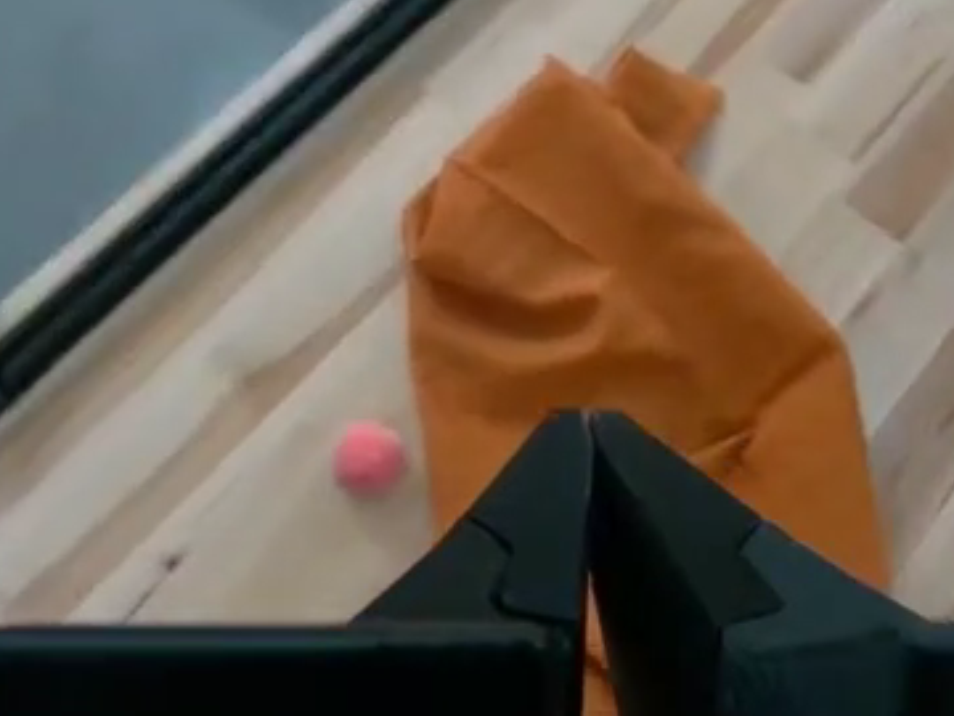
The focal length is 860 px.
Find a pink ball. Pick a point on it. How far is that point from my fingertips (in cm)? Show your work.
Where the fingertips would meet: at (602, 455), depth: about 11.0 cm
Pink ball: at (367, 457), depth: about 39.4 cm
Forward = object depth - fingertip depth = 39.4 - 11.0 = 28.4 cm
Right of the fingertips: about -8.2 cm
Down from the fingertips: about 5.1 cm
Distance = sqrt(forward^2 + right^2 + down^2) = sqrt(28.4^2 + (-8.2)^2 + 5.1^2) = 30.0 cm
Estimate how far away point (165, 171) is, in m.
0.467
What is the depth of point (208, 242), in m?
0.444
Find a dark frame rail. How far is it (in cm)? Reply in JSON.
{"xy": [202, 218], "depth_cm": 44.9}
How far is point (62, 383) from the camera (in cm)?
42.1
